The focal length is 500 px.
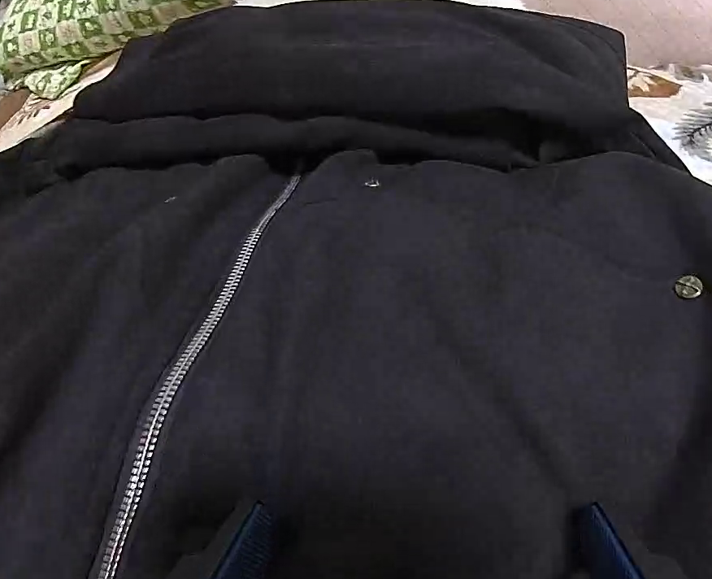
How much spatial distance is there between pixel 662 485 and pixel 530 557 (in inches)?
1.51

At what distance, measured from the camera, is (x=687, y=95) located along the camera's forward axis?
40.1 centimetres

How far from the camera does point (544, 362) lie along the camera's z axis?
12.9 cm

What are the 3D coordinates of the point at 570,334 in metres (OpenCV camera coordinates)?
(0.061, 0.012, 0.134)

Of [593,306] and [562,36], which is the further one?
[562,36]

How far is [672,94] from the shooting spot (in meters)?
0.408

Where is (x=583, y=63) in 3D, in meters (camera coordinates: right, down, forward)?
(0.136, -0.151, 0.273)

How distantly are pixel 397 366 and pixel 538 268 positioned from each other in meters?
0.060

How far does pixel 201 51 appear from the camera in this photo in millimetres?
314

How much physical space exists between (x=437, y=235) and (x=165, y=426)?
0.384ft

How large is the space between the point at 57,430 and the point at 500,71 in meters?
0.274

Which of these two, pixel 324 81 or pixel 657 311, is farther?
pixel 324 81

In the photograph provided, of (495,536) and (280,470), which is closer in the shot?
(495,536)

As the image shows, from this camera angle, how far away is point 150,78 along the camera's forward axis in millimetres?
323

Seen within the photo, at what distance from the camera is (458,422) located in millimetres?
121

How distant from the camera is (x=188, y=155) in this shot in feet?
0.995

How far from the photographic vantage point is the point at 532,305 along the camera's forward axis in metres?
0.145

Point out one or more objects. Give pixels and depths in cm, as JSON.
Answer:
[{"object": "jacket", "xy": [436, 333], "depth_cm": 14.4}]
